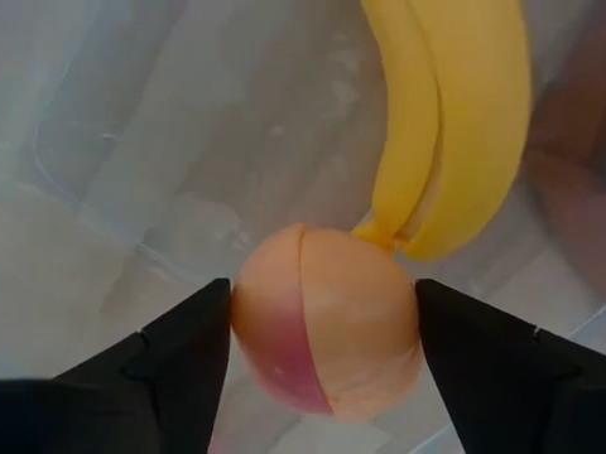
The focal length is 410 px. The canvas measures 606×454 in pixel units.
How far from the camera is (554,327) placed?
0.158m

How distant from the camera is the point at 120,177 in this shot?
0.402 ft

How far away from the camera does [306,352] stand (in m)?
0.092

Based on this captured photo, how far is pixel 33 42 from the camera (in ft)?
0.348

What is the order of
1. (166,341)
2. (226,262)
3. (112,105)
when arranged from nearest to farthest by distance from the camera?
(166,341), (112,105), (226,262)

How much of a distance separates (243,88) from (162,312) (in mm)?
83

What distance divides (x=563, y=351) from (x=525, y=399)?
0.010 metres

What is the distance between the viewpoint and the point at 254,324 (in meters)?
0.096

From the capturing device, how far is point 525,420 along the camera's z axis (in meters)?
0.066

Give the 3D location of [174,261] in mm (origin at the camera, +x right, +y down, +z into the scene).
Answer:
(-43, 12, 136)

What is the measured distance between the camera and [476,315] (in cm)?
8.3

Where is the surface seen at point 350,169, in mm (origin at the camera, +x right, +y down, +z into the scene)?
(14, -18, 126)

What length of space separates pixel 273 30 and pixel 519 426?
10.3 cm

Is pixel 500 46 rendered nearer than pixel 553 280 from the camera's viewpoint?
Yes

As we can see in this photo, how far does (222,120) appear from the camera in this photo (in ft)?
0.382

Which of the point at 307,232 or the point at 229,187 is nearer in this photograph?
the point at 307,232

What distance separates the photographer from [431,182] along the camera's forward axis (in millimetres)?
102

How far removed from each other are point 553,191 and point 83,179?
0.484 ft

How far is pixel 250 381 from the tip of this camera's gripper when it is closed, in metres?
0.071

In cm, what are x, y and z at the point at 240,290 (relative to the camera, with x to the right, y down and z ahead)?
(-1.5, 1.6, 9.9)

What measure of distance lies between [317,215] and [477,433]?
74 mm

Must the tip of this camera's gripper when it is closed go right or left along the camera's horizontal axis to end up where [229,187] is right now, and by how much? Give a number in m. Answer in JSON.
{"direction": "left", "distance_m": 0.029}

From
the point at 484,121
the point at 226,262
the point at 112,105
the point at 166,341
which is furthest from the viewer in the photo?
the point at 226,262

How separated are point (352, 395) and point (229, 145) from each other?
0.076 m

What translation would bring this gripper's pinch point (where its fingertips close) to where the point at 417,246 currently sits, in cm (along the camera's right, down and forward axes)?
(2.5, -1.5, 0.2)

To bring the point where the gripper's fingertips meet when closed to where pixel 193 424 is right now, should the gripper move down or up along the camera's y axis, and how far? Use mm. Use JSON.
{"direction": "down", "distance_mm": 17}

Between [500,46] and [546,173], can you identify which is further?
[546,173]
